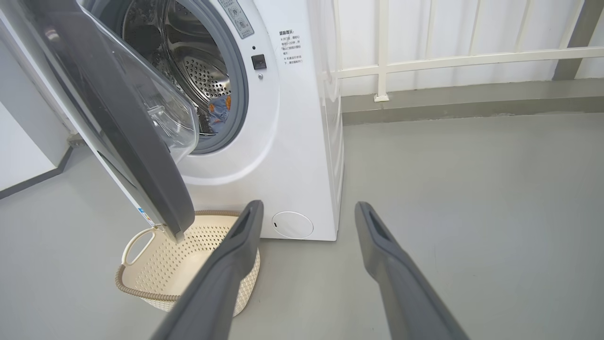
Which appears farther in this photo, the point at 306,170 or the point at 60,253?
the point at 60,253

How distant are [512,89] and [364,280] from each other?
116.7cm

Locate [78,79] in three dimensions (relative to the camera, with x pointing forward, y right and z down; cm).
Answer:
(16.0, -16.3, -6.6)

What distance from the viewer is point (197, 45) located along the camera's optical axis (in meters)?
0.662

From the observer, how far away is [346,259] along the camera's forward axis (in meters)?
0.554

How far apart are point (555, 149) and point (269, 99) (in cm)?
98.2

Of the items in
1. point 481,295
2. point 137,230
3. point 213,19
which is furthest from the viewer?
point 137,230

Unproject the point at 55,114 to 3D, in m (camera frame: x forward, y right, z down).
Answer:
(1.304, -1.471, -0.337)

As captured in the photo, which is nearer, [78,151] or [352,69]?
[352,69]

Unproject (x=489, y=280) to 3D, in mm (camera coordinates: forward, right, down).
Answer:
(452, 378, 222)

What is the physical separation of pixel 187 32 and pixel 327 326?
32.11 inches

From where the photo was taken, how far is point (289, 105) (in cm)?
39.1

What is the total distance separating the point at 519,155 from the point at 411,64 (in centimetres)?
57.2

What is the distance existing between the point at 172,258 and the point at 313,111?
1.759ft

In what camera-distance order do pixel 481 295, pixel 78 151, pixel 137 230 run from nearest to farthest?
pixel 481 295
pixel 137 230
pixel 78 151

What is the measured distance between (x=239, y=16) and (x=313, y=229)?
0.454 metres

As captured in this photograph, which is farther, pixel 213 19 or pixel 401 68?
pixel 401 68

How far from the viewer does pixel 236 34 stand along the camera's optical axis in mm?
355

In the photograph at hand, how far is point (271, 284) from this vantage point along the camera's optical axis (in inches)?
21.03

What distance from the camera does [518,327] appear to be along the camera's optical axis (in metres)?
0.376

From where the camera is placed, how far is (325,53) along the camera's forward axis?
1.380ft

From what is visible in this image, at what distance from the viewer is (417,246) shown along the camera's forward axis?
1.794 ft

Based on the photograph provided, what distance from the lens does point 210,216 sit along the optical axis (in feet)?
1.919
